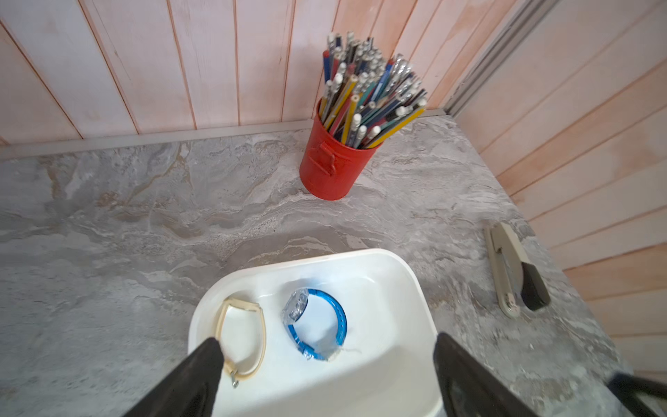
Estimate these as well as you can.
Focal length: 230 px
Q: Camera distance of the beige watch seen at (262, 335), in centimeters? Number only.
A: 25.6
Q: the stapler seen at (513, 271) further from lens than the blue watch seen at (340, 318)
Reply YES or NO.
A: YES
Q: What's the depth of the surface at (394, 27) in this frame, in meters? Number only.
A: 0.383
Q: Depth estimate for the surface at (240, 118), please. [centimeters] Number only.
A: 39.7
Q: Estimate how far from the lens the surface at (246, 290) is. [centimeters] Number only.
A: 24.5
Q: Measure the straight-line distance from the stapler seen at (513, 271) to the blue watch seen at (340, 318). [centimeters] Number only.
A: 30.5
